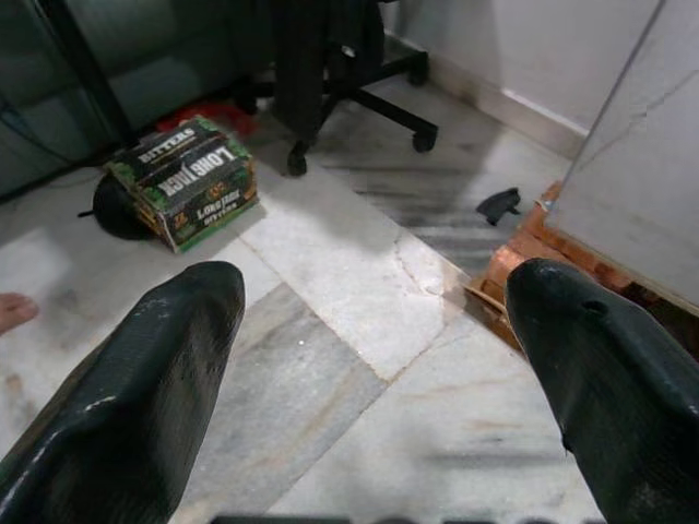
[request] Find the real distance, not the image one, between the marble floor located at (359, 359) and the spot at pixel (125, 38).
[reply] about 83.3 cm
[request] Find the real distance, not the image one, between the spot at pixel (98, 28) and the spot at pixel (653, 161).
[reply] about 101.0 cm
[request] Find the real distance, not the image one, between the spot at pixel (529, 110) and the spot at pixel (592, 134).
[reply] about 63.6 cm
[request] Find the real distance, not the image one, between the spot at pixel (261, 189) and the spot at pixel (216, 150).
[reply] about 17.5 cm
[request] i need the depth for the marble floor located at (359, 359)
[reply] about 82.2 cm
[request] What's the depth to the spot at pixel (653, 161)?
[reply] about 51.7 cm
